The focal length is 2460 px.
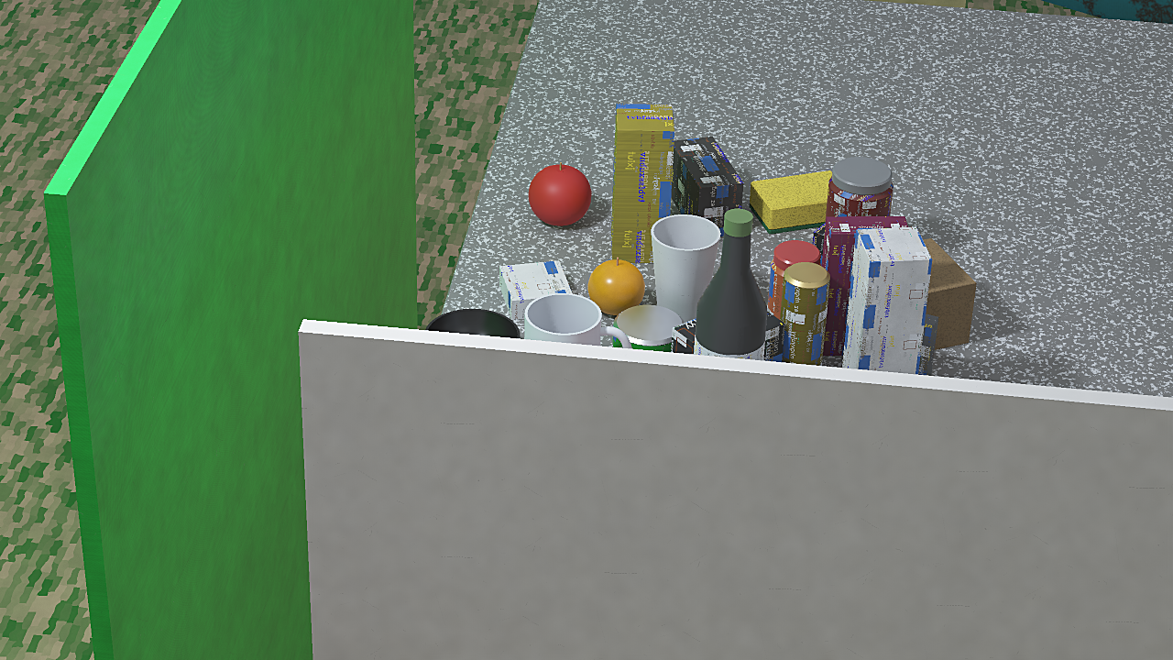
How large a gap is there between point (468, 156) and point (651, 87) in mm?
1467

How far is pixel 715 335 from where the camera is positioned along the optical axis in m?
2.623

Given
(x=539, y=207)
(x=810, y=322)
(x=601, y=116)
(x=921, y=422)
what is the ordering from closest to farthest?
(x=921, y=422) → (x=810, y=322) → (x=539, y=207) → (x=601, y=116)

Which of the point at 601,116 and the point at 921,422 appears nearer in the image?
the point at 921,422

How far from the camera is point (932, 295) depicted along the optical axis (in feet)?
9.423

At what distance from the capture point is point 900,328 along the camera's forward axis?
8.963ft

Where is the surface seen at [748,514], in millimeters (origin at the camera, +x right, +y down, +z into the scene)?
(146, 167, 2223)

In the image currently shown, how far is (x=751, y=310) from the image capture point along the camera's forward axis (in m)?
2.614

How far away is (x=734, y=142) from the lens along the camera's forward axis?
131.17 inches

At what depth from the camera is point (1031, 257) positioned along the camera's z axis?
10.185 ft

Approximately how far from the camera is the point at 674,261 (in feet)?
9.512

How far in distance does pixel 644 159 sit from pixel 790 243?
20.9cm

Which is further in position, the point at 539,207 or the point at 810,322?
the point at 539,207

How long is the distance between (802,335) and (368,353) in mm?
781

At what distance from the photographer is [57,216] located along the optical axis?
2.136 metres

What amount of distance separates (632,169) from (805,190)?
27.7 centimetres

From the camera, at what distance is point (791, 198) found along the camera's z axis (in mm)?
3134

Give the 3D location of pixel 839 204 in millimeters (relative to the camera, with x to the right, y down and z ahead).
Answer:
(310, -153, 3004)

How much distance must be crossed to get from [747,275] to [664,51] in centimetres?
100.7

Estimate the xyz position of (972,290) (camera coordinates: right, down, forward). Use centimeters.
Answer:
(45.4, -4.7, 289.3)

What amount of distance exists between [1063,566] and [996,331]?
0.779 m

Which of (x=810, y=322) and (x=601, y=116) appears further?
(x=601, y=116)

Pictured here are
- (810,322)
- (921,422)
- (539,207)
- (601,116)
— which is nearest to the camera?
(921,422)
